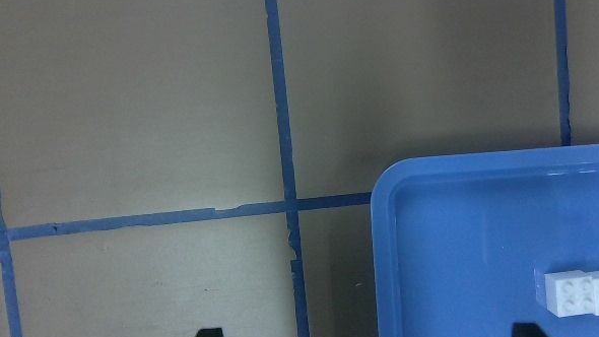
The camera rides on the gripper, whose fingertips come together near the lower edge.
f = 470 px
Seen from the wrist camera, the blocks at 582,291 are offset from the fingertips by 19.8 centimeters to the right.
From the lens, the tray at 456,267 is about 40.6 centimeters away.
To be level with the blocks at 582,291, the gripper must still advance 22.7 centimeters.
For the fingers to line up with the tray at 456,267, the hand should shift 9.7 centimeters to the right.
